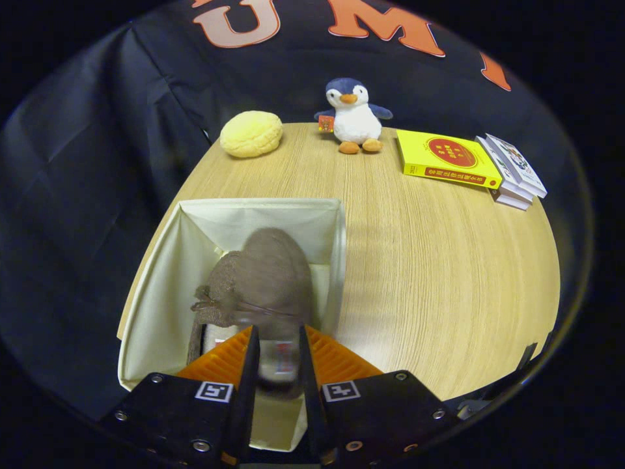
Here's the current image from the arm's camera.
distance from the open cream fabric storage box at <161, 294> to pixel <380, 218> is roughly 379 mm
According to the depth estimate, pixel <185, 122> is 710 mm from the camera.
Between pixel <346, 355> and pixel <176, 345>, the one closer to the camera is pixel <346, 355>.
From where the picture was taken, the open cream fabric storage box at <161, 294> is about 196 mm away.
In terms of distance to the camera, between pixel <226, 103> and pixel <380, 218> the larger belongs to pixel <226, 103>.
